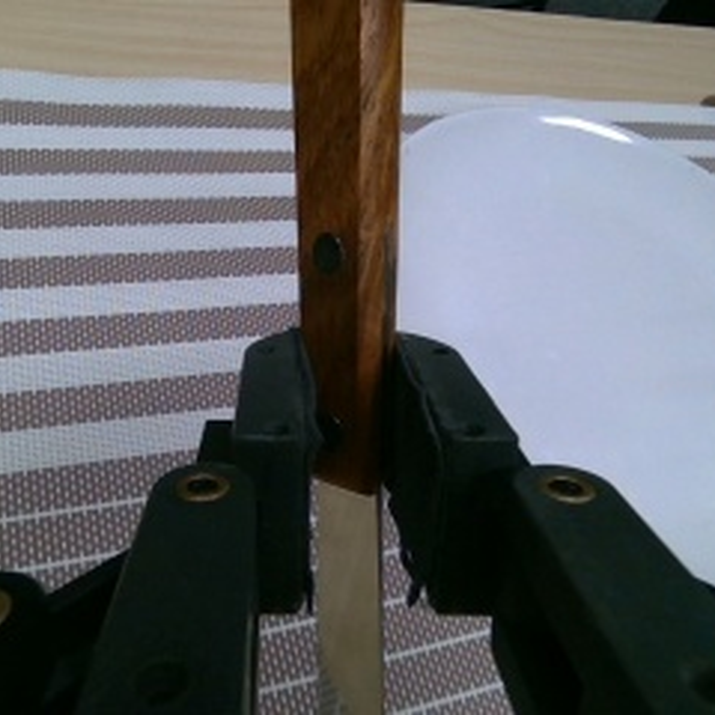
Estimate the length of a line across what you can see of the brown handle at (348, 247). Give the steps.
Actual span ≈ 1.4 cm
Edge pixels: (299, 247), (394, 247)
Span in the image = 394 - 299 = 95 px
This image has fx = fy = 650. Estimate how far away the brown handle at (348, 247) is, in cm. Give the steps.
Distance = focal length * actual span / span in the image = 650 * 1.4 / 95 = 9.6 cm
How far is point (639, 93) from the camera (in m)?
0.325
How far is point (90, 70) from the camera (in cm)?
24.1
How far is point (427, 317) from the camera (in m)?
0.213
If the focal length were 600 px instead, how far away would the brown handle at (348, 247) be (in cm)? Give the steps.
Distance = focal length * actual span / span in the image = 600 * 1.4 / 95 = 8.8 cm
